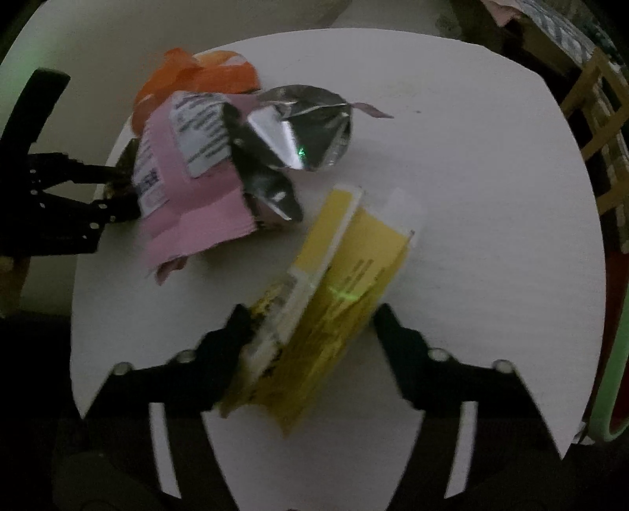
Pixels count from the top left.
- how far is the yellow wrapper at (337, 291) from the orange bag at (205, 74) in real life
Reply in plain English.
- Roughly 15.2 cm in a straight line.
- Along the viewing direction, how far away is the orange bag at (205, 74)? Reply in plain English.
- Roughly 11.4 cm.
- distance camera the yellow wrapper at (337, 291)
Reply in plain English.
- Roughly 9.8 cm from the viewpoint.
- What's the camera's distance to the pink wrapper at (184, 189)? Reply in plain English.
- About 9.4 cm.
- Give the depth of the spot at pixel (223, 322) relative to the camera. Reply in plain English.
- Depth: 13.5 cm.
